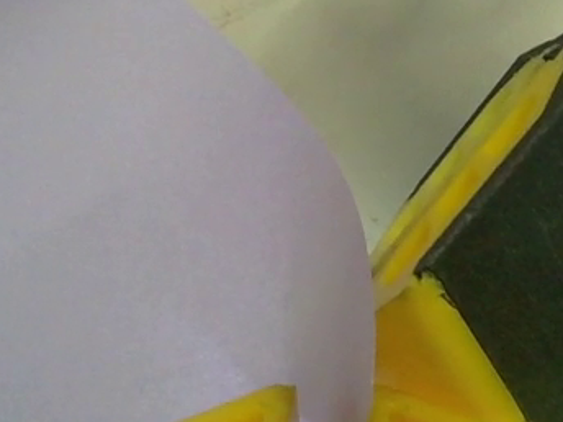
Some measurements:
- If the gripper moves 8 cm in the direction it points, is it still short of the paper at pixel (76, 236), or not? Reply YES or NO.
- NO.
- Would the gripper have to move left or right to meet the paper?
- Left.
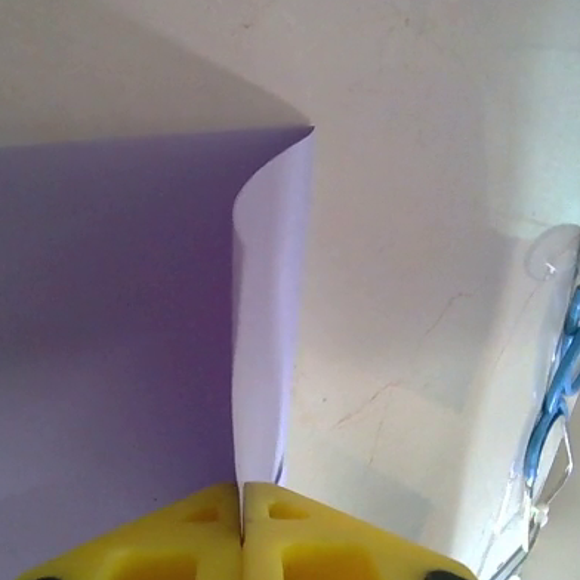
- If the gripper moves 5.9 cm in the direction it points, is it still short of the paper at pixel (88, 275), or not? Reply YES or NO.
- NO.
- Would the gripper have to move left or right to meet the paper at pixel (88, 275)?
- Left.
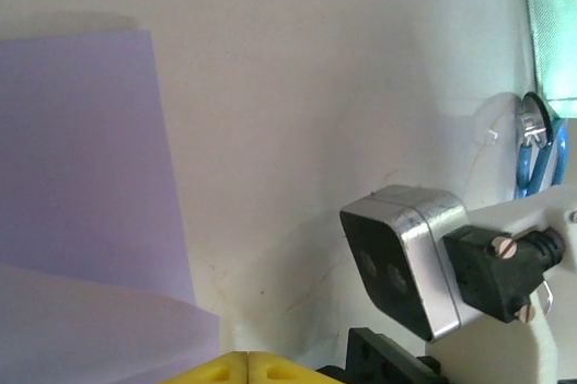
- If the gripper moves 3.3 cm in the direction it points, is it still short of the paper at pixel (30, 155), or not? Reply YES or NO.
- NO.
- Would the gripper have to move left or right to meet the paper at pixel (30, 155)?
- Left.
